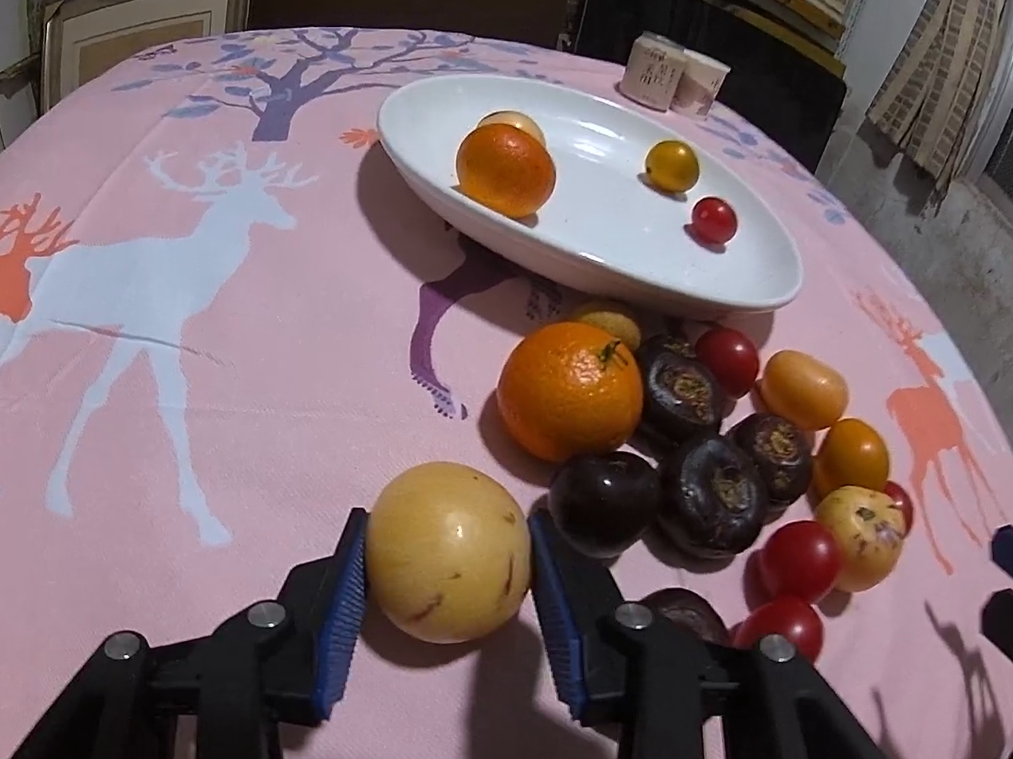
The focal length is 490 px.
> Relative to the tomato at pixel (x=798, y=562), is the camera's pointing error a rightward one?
no
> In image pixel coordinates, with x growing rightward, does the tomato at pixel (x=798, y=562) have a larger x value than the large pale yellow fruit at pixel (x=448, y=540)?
yes
